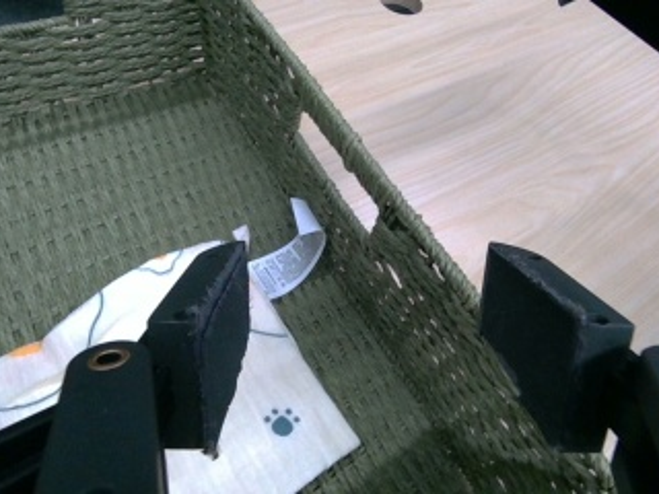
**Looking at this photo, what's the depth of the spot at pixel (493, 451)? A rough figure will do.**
Roughly 21 cm.

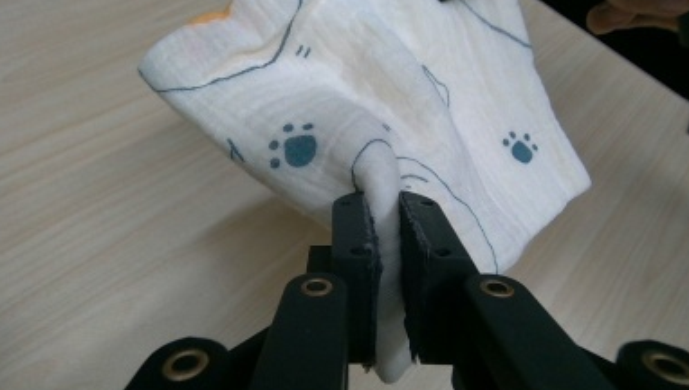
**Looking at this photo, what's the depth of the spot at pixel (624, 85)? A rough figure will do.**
Roughly 34 cm.

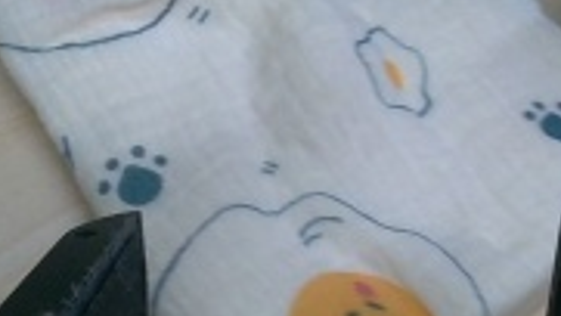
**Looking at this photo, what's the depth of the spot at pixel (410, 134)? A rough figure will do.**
Roughly 18 cm.

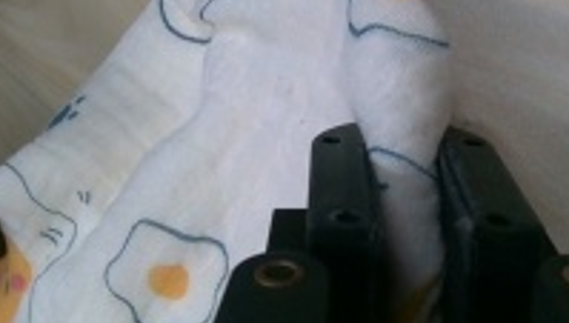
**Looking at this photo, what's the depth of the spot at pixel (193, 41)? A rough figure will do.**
Roughly 17 cm.

